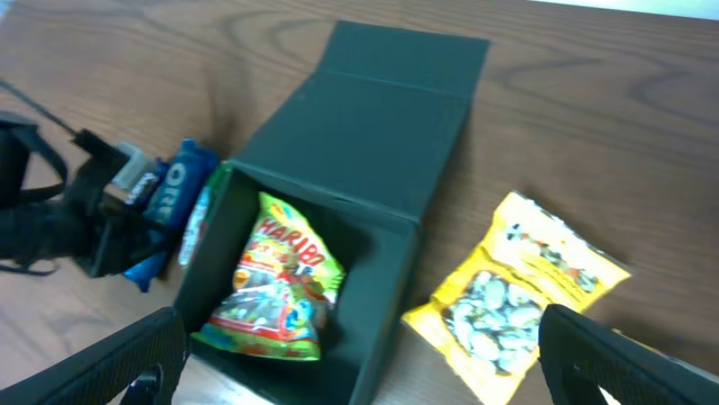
> After mirroring the image top-to-bottom, is the blue Oreo packet at pixel (196, 161) on the left or right side?
Left.
> Ranked by vertical place in the image, with rank 1 nearest the top edge, which of the blue Oreo packet at pixel (196, 161) or the green packet at pixel (265, 324) has the lower-numbered rank?
The blue Oreo packet.
